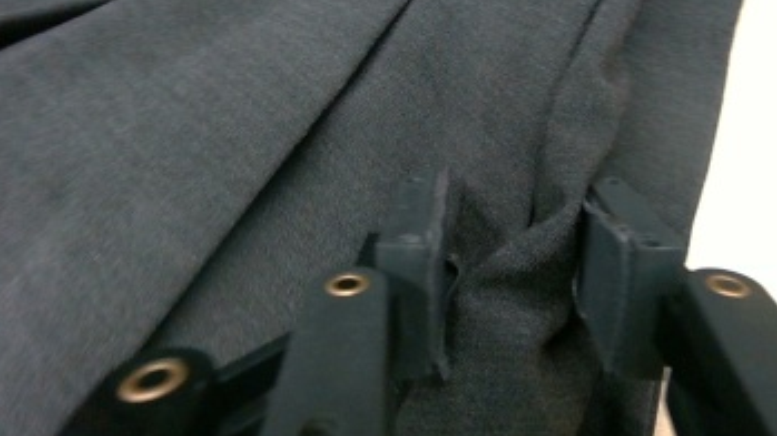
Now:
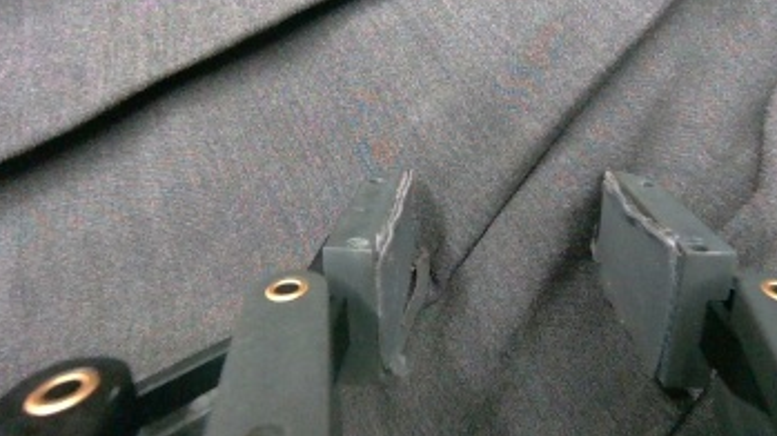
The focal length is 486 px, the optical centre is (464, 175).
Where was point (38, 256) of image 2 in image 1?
out of view
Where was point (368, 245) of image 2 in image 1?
moved
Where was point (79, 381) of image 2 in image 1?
on the gripper
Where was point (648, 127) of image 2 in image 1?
[197, 223]
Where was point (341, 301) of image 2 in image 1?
on the gripper
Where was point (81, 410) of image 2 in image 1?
on the gripper
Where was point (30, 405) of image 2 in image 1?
on the gripper
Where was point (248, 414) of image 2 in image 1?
on the gripper
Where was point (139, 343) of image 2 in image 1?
out of view
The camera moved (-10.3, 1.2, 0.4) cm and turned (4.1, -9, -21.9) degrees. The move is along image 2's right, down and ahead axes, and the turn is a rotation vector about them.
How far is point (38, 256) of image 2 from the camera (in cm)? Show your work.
Match in image 1: out of view, so can't triangulate
Estimated depth: about 11.5 cm
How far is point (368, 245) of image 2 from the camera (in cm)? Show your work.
Match in image 1: it moved, so can't triangulate
Estimated depth: about 7.2 cm
